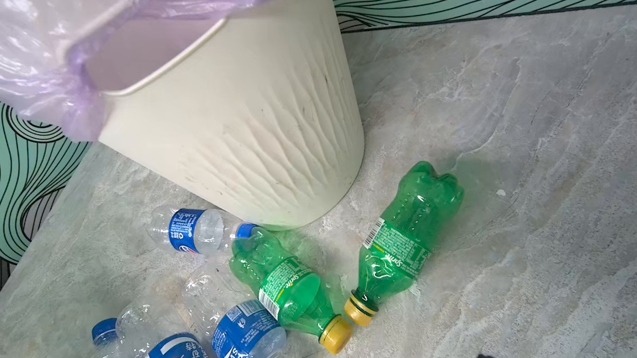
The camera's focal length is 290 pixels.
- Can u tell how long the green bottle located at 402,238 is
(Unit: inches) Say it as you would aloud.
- Six inches
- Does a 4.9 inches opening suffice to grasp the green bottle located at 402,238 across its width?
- Yes
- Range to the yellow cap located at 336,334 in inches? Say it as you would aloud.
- Ten inches
